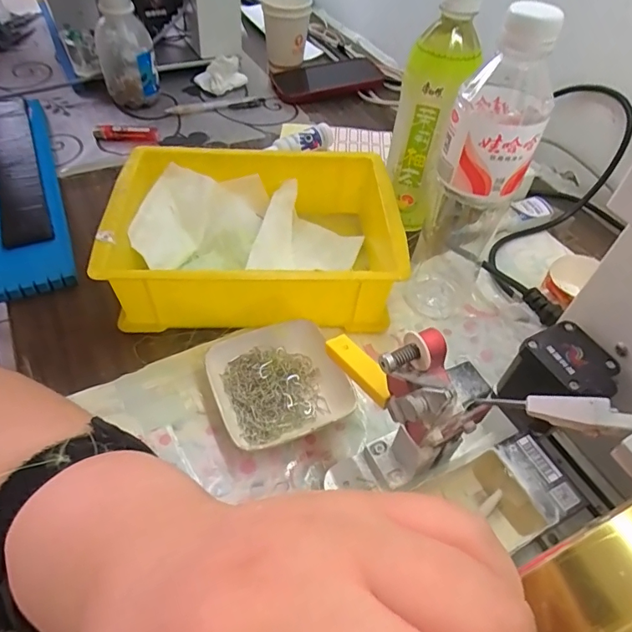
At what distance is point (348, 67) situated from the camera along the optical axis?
2.378ft

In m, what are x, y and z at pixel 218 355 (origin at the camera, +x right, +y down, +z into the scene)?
(-0.075, 0.031, 0.358)

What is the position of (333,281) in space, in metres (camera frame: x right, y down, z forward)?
(0.013, -0.026, 0.350)

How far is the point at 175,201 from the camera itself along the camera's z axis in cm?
44.2

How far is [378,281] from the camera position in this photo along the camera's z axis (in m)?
0.354

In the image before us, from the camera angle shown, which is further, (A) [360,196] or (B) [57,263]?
(A) [360,196]

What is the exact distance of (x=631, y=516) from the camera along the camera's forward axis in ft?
0.414

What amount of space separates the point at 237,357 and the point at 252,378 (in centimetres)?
2.4

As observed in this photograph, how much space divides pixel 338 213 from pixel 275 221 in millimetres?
96

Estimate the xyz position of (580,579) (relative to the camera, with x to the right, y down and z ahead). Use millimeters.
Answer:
(70, 69, 122)

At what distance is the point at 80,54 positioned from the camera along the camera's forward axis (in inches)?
24.51

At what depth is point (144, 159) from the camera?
429mm

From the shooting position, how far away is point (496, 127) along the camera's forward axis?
0.292 meters

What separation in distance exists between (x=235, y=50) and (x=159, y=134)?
0.206m

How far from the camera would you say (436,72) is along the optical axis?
37.7cm

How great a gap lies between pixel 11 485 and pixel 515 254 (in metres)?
0.467

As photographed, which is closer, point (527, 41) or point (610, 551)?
point (610, 551)

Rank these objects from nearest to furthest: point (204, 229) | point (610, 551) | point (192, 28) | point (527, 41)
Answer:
1. point (610, 551)
2. point (527, 41)
3. point (204, 229)
4. point (192, 28)

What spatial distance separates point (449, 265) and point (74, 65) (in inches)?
22.28

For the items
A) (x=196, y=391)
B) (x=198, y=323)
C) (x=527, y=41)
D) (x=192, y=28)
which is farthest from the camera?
(x=192, y=28)

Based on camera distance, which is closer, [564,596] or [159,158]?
[564,596]

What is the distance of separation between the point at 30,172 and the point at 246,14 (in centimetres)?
54.4

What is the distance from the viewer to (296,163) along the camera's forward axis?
45.7 cm
